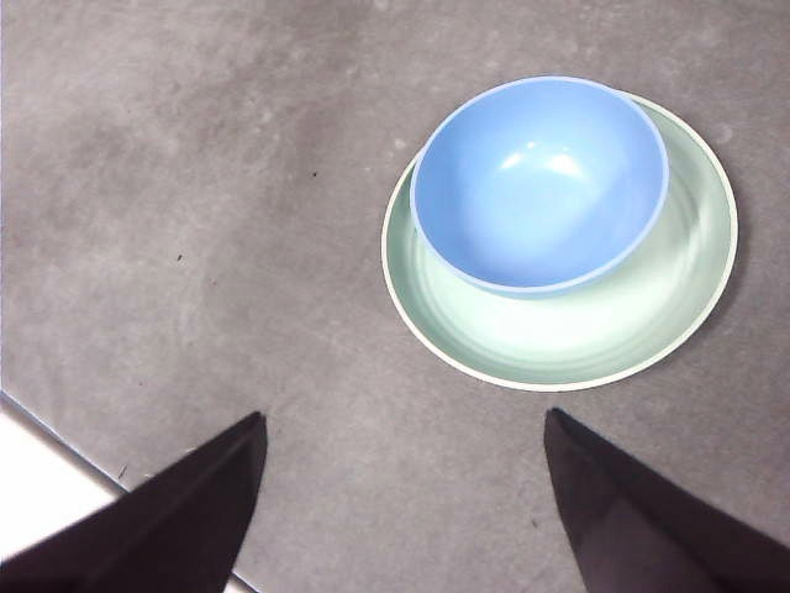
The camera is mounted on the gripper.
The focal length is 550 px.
Can you see if the bowl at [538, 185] is left of the fingertips?
no
Estimate how much forward motion is left before the fingertips draw level with the plate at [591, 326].
18.5 centimetres more.
tcp to the bowl along the approach axis, how far
26.1 centimetres.
If you want to line up with the plate, is it a left or a right move?
I'd say right.
